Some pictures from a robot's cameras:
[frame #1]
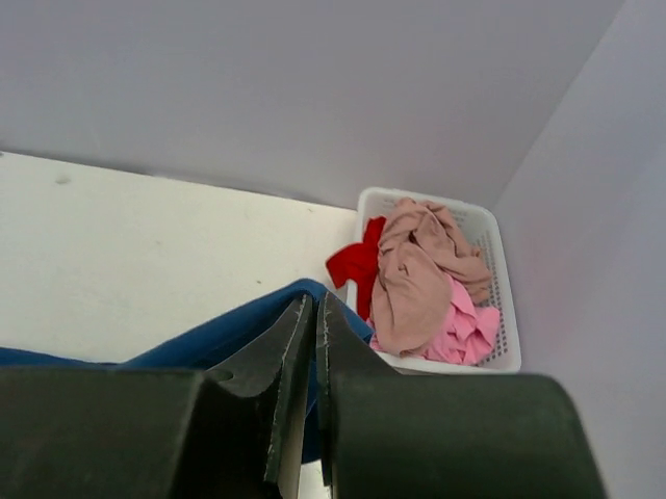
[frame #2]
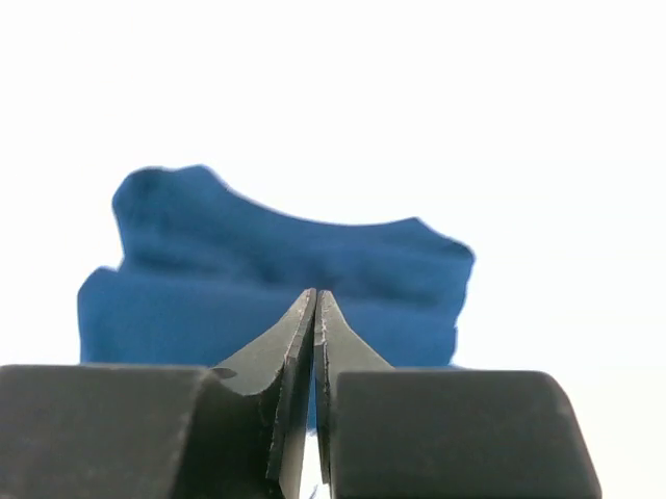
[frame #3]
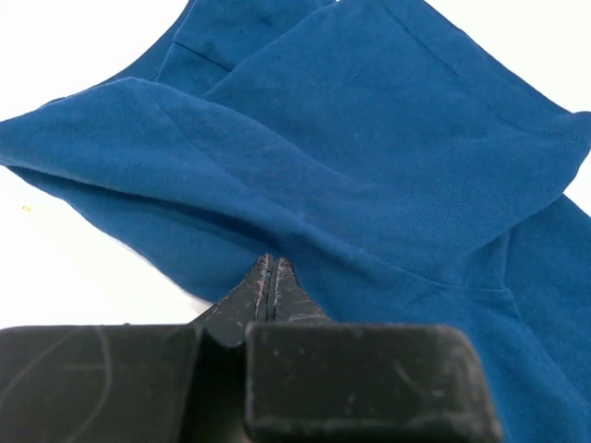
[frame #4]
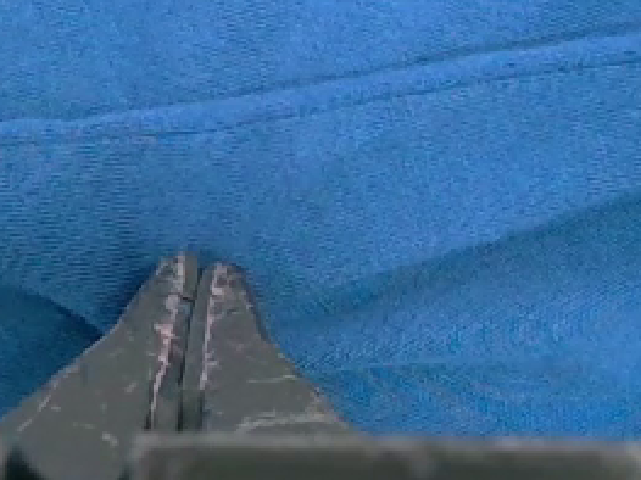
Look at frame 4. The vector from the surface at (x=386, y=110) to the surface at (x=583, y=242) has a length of 4 cm.
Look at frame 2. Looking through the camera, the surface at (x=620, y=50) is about 28 cm away.
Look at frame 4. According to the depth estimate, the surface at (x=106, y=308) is 15 cm from the camera.
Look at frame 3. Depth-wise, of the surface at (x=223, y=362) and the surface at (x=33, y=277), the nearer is the surface at (x=223, y=362).
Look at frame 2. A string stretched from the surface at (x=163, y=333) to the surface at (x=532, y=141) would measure 26 cm.
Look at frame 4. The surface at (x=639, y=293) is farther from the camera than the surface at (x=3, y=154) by 2 cm.
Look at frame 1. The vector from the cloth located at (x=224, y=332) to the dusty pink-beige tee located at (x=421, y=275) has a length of 51 cm.
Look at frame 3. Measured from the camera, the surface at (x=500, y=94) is 20 cm away.
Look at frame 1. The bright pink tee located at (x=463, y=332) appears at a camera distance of 63 cm.
